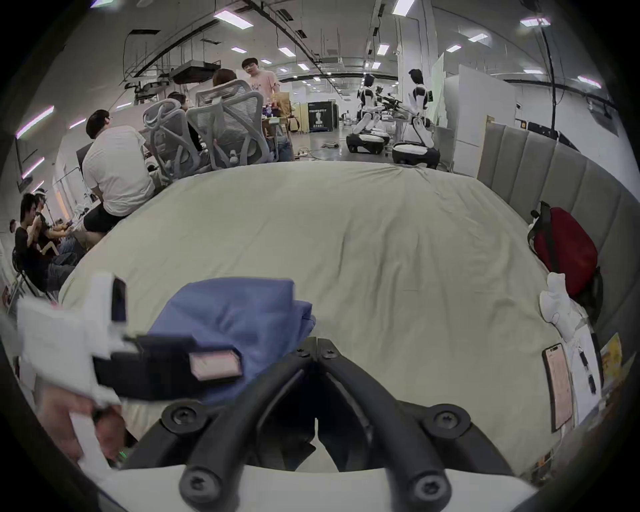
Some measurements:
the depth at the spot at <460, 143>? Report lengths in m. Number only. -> 1.908
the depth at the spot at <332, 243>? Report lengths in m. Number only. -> 0.380
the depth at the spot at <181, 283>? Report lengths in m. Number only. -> 0.314
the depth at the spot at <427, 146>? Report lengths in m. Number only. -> 2.152
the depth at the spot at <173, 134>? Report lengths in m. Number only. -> 0.989
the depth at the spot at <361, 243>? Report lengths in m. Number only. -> 0.376
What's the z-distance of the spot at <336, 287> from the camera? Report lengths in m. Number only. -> 0.296
